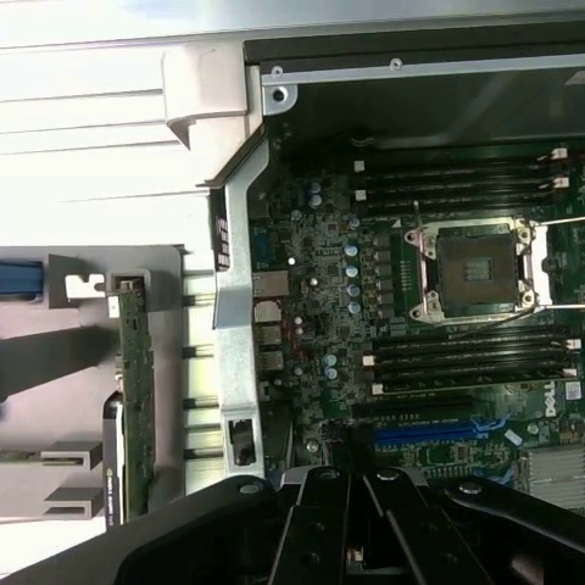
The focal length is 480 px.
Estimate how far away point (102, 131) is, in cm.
36.4
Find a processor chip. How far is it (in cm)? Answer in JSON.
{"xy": [477, 265], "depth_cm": 35.0}
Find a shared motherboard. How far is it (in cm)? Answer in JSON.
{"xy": [461, 301], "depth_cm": 35.0}
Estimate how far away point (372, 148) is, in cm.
33.8
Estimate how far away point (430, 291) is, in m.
0.350
